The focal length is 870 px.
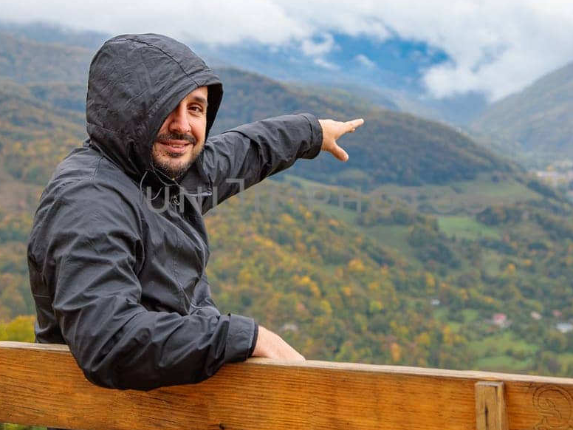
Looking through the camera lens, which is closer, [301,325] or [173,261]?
[173,261]

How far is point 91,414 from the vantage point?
7.35ft

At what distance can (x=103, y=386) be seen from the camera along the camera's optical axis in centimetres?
206

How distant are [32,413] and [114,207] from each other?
0.59 m

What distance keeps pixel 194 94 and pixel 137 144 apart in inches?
12.0

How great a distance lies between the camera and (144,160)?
2525mm

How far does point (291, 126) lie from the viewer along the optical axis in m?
3.63

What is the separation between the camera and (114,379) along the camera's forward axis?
200cm

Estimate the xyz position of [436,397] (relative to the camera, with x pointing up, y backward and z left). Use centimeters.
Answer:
(-38, -180, -31)

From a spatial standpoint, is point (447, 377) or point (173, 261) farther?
point (173, 261)

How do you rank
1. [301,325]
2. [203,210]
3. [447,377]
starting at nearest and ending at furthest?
[447,377], [203,210], [301,325]

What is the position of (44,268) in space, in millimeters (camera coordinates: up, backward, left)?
(-134, -2207, 609)

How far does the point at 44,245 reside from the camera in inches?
85.5

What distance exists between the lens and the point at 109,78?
256 cm

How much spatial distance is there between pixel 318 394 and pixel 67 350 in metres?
0.68

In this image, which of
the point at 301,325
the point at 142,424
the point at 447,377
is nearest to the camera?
the point at 447,377

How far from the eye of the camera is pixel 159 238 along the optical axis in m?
2.38

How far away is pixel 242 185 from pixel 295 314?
2979 inches

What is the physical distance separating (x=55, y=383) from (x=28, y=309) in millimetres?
79799

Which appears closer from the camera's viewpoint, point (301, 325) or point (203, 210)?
point (203, 210)

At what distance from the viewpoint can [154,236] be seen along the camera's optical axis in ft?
7.77

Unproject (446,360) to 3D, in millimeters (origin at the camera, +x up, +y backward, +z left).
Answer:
(-13216, -78823, -14586)

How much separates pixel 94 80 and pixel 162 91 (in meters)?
0.23
